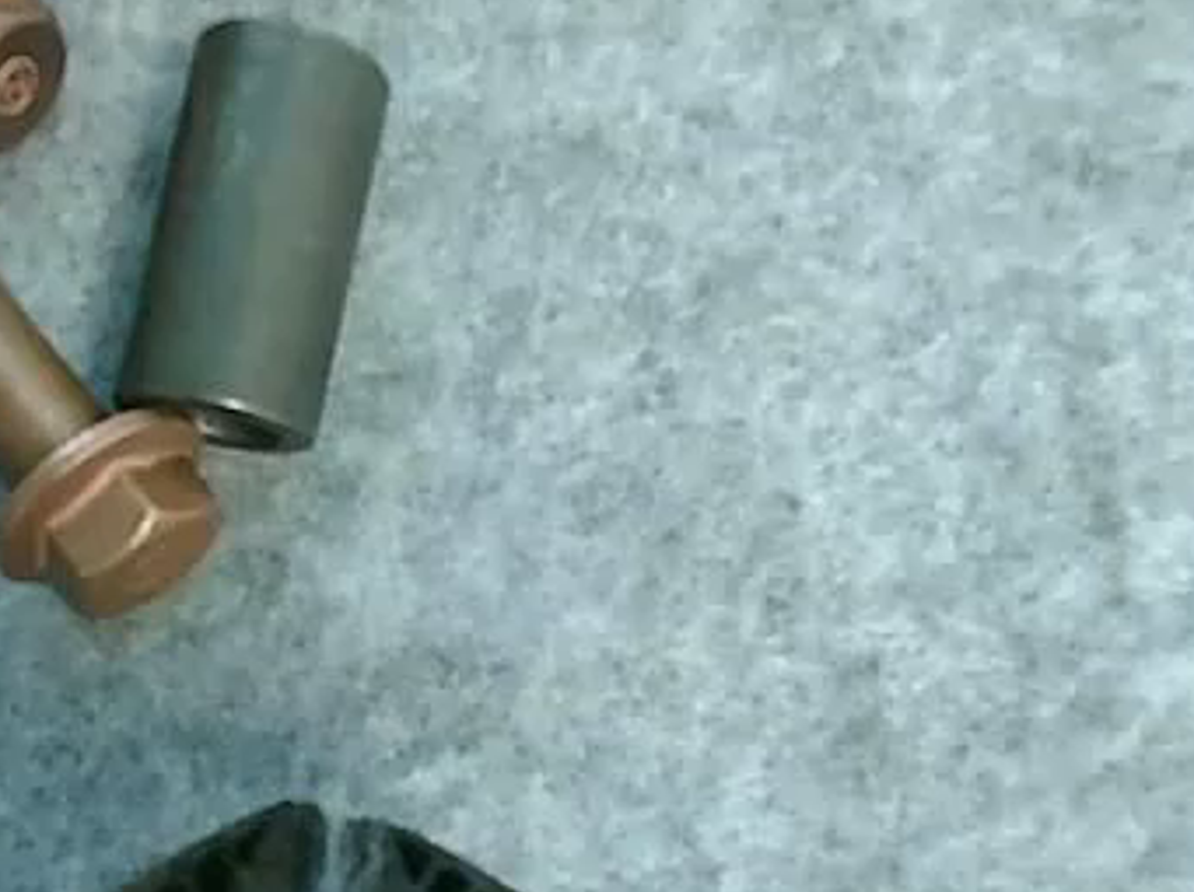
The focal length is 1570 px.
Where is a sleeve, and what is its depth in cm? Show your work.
Pixel: (257, 229)
Edge pixels: (210, 444), (300, 30)
Size in the image = √((300 − 210)² + (444 − 30)²) = 424 px
True size ≈ 3.6 cm
Distance from the camera = focal length × true size ÷ size in the image = 1570 × 3.6 ÷ 424 = 13.3 cm
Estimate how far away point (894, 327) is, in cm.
14.1
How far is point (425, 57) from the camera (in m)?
0.147
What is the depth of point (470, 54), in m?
0.147
